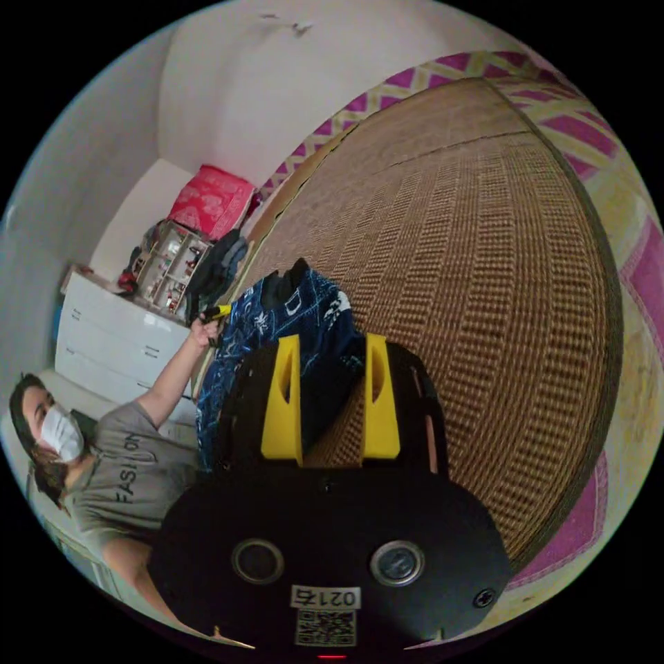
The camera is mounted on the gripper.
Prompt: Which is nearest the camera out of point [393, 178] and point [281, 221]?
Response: For point [393, 178] versus point [281, 221], closer to the camera is point [393, 178].

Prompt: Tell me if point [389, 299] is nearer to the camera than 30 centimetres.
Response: Yes

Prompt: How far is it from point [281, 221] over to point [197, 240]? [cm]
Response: In the real scene, point [281, 221] and point [197, 240] are separated by 237.3 centimetres, point to point.

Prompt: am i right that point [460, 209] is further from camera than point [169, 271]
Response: No

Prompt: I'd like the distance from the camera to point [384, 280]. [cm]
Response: Along the camera's viewing axis, point [384, 280] is 20.3 centimetres out.

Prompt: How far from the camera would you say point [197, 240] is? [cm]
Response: From the lens, point [197, 240] is about 214.5 centimetres away.

